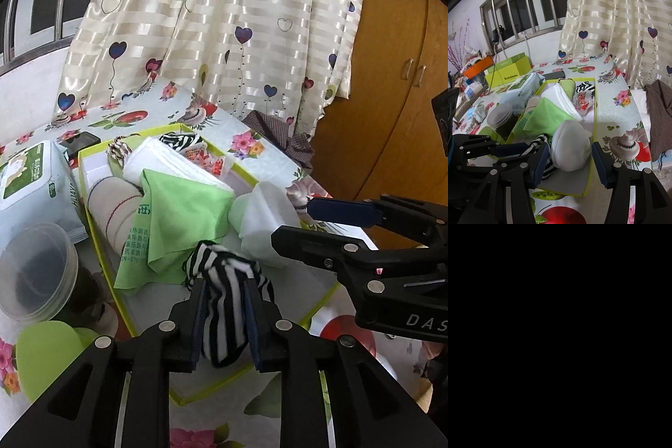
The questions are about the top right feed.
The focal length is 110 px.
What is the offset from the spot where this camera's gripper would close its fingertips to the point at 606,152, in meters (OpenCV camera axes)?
(0.065, 0.024, 0.029)

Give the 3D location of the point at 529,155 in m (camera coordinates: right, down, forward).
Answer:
(-0.041, 0.057, 0.127)

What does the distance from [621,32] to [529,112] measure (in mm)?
548

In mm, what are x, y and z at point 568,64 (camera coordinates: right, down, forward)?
(44, -255, 526)

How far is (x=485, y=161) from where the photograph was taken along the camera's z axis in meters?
0.188

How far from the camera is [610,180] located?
0.193 feet

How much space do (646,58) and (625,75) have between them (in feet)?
0.599

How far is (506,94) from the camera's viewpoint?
26.8 cm

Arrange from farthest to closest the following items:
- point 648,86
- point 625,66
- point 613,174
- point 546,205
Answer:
point 625,66 > point 648,86 > point 546,205 > point 613,174

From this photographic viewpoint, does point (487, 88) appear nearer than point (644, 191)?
No

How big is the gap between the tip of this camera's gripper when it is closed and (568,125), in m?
0.027

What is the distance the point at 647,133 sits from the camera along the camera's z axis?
0.324 metres

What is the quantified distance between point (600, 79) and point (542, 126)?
0.264 meters

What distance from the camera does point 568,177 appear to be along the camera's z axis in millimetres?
138

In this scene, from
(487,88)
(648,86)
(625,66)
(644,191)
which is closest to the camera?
(644,191)

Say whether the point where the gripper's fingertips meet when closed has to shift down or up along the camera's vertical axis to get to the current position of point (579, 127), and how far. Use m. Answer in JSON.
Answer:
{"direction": "up", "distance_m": 0.023}

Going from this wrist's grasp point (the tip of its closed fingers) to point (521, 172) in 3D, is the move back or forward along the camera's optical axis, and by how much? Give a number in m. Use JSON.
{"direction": "back", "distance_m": 0.059}

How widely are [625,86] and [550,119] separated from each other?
0.204 m

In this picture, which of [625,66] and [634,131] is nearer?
[634,131]

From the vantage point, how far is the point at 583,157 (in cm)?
12.5

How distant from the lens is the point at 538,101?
0.219 metres

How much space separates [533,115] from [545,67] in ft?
1.529

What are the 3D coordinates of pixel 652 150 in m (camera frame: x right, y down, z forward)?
(0.382, 0.156, 0.290)

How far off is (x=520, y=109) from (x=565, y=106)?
0.121 metres

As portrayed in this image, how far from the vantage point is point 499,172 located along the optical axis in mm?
65

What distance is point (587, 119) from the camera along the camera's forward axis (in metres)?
0.217

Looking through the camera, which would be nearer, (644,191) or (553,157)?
(644,191)
